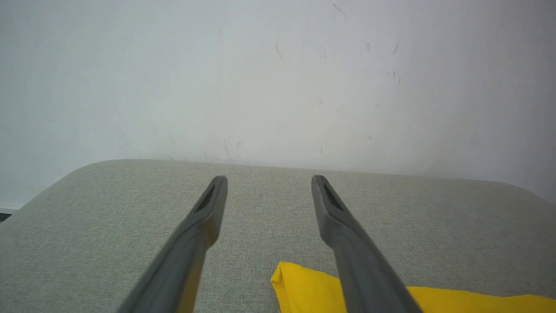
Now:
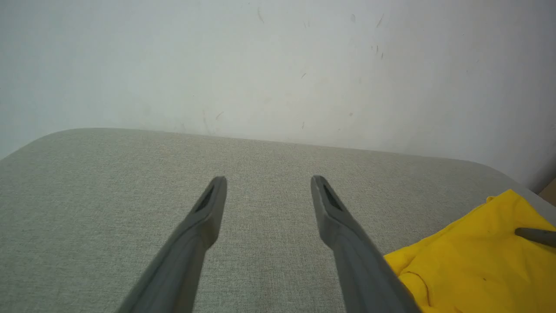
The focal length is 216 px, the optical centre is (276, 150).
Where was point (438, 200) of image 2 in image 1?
[464, 229]
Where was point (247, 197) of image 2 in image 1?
[268, 228]
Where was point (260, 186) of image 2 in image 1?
[281, 216]
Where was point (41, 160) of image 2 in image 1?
[77, 190]
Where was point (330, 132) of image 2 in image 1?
[348, 156]
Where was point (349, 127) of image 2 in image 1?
[367, 150]
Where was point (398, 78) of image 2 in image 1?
[415, 101]
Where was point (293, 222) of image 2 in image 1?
[314, 255]
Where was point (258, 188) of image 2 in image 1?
[278, 219]
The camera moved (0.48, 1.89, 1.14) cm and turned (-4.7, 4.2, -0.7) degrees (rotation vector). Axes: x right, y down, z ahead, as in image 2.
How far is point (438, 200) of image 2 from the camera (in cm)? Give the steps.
Match in image 1: (464, 229)
Lens distortion: too large to triangulate
Depth ≈ 33.5 cm
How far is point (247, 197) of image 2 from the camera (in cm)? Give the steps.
Match in image 1: (268, 228)
Lens distortion: small
Corrected for the turn = (268, 228) rotated by (4.7, -4.2, 0.7) degrees = (252, 209)
Disparity in y = 209 − 197 = 12 px
Pixels from centre = 209 − 150 = 59 px
Depth = (focal length × move down − pixels from centre × move ahead) / disparity = (216 × 1.89 − 59 × 1.14) / 12 = (408.24 − 67.26) / 12 = 340.98 / 12 = 28.4 cm
